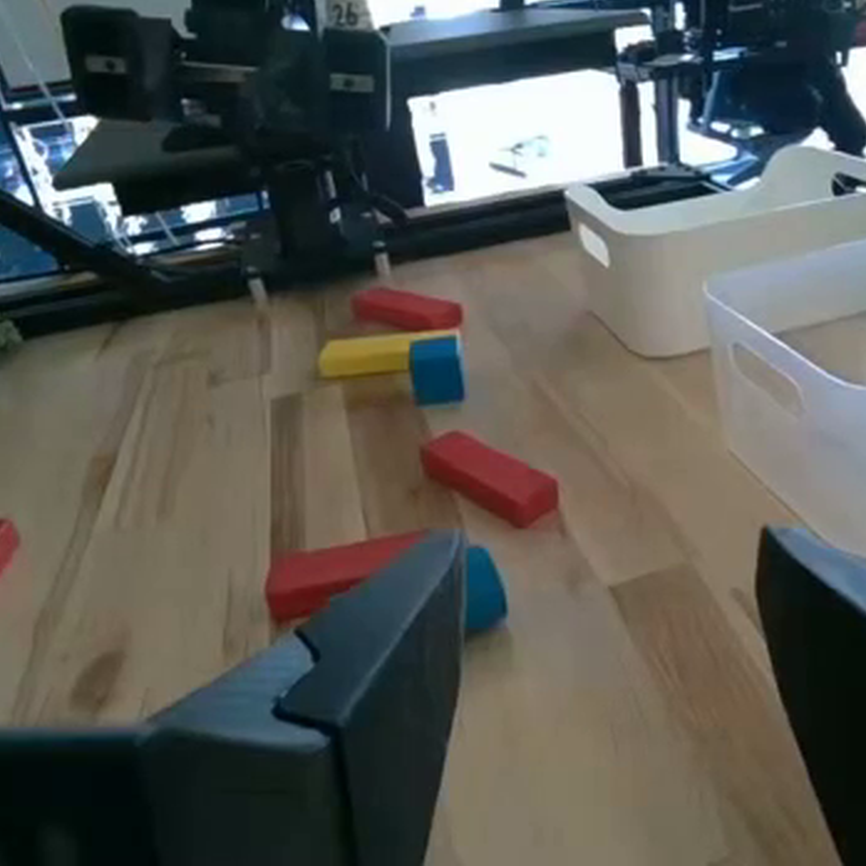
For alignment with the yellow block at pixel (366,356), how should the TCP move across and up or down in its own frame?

Left by 123 mm / down by 86 mm

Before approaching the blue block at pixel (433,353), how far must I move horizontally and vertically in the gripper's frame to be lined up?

Left by 74 mm / down by 73 mm

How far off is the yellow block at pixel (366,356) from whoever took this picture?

516 mm

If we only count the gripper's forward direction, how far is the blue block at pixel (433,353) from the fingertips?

362 mm

